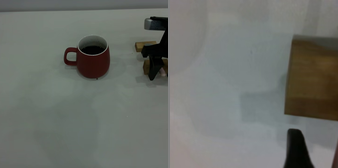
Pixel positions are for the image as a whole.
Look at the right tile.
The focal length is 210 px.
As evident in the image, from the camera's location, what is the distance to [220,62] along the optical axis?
0.572 feet

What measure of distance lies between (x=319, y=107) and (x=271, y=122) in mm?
67

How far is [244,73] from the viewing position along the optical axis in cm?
17.5

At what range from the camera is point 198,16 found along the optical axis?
16.3 cm

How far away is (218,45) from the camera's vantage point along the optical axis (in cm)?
16.9

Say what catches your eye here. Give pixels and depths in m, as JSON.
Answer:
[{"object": "wooden block", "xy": [318, 78], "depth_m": 0.125}]

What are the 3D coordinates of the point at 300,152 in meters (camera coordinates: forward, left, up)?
(0.096, -0.021, -0.031)

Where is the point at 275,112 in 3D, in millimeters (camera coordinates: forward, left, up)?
(184, -18, -25)

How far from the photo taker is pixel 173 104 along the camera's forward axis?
197 mm

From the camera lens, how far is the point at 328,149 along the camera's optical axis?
190 millimetres

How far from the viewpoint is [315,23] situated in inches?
5.95

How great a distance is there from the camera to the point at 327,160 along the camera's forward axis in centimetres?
19.5

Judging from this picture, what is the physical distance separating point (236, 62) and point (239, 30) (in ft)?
0.083

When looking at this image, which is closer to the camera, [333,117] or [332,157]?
[333,117]

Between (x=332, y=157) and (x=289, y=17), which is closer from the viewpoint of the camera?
(x=289, y=17)

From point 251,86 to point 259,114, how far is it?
0.090 feet

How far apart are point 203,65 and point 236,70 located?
0.091 ft
